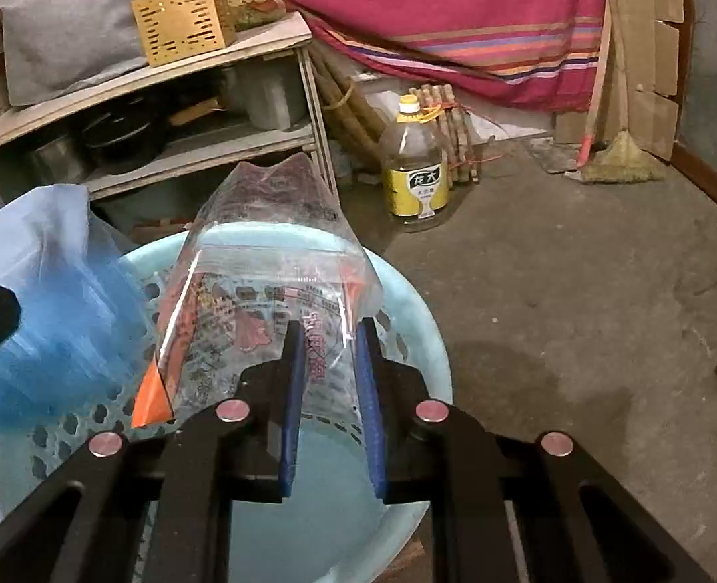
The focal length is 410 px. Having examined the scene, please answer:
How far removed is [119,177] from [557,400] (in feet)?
3.185

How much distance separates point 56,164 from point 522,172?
50.97 inches

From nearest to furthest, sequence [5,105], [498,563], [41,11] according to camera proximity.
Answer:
[498,563] < [41,11] < [5,105]

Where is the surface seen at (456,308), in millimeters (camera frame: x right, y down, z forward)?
(208, 39, 862)

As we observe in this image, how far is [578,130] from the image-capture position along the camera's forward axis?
3.946 feet

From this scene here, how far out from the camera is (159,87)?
28.23 inches

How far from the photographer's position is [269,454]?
72 mm

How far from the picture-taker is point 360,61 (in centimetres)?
96.5

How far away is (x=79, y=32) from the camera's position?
20.67 inches

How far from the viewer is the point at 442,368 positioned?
0.177 metres

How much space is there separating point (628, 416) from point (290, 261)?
0.755 m

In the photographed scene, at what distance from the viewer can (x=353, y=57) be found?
37.41 inches

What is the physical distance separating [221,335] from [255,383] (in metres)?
0.037

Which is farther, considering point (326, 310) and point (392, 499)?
point (326, 310)

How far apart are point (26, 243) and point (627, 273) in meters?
1.127

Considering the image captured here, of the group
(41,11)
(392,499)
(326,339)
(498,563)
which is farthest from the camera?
(41,11)

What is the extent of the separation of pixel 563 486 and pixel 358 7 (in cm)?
104.2

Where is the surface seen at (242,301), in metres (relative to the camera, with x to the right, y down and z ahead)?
(-0.036, 0.004, 0.124)

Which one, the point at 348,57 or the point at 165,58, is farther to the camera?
the point at 348,57

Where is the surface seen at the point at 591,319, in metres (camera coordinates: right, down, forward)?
(0.496, 0.074, 0.781)

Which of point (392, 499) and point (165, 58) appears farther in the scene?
point (165, 58)

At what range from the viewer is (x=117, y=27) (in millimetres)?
538

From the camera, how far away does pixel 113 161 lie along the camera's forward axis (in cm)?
71.7
